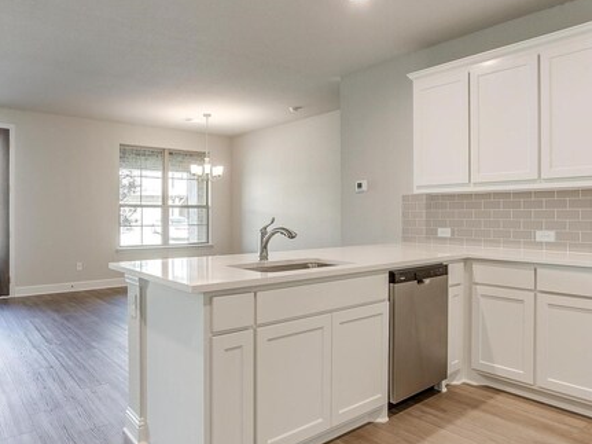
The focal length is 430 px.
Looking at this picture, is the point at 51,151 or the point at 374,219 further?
the point at 51,151

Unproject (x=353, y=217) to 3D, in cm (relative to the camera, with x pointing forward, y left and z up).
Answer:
(455, -59, 4)

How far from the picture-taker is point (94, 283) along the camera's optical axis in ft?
21.5

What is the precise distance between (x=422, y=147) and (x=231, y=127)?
4531 mm

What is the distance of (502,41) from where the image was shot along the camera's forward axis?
349cm

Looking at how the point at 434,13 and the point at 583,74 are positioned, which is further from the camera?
the point at 434,13

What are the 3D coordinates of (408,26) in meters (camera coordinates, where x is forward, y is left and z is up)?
(3.50, -0.89, 1.56)

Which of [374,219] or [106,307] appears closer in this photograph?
[374,219]

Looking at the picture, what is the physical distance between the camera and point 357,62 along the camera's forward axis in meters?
4.28

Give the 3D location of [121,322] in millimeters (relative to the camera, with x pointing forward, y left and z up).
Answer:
(4511, 1917, -1098)

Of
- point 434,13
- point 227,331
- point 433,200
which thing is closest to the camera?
point 227,331

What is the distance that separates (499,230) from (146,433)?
2881 millimetres

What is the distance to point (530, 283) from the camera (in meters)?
2.75

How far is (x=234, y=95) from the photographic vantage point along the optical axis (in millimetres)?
5423

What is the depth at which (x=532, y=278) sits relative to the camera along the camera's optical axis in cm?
275

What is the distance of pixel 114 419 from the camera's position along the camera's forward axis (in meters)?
2.38

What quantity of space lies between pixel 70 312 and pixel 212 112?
3.37m

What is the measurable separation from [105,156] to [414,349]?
5813 mm

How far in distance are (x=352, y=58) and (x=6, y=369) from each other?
4.01 m

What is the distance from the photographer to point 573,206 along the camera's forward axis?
3094 mm

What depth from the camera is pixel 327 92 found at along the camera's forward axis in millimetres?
5391

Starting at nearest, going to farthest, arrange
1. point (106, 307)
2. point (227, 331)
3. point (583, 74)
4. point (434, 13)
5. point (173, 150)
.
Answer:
point (227, 331) < point (583, 74) < point (434, 13) < point (106, 307) < point (173, 150)

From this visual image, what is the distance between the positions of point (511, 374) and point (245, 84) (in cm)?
389
